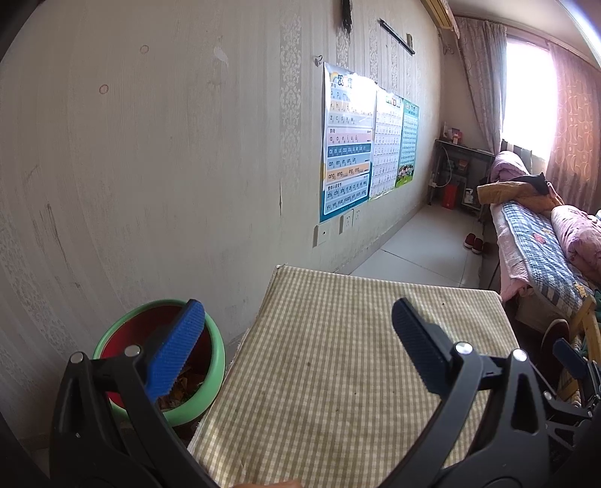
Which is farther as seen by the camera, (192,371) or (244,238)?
(244,238)

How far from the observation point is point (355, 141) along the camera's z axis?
0.875 meters

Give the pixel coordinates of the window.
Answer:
(526,86)

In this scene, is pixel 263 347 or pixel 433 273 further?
pixel 433 273

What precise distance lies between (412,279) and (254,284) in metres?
0.919

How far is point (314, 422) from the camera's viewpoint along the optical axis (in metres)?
0.227

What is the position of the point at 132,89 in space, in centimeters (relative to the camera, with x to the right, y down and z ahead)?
(-31.4, -27.6, 28.5)

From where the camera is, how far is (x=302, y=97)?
0.602 m

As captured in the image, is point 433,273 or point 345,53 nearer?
point 345,53

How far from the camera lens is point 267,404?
251 mm

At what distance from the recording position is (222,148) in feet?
1.608

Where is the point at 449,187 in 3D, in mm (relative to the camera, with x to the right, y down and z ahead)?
(1644, -522, 2096)

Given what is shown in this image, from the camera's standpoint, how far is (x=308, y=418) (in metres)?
0.233

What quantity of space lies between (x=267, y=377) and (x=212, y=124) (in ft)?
1.650

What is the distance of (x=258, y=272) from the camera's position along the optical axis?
28.55 inches

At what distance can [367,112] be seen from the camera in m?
0.878

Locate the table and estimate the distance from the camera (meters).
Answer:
[338,375], 0.295 meters

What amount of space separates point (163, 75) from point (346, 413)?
0.652 meters

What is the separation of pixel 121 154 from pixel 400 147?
4.588 ft
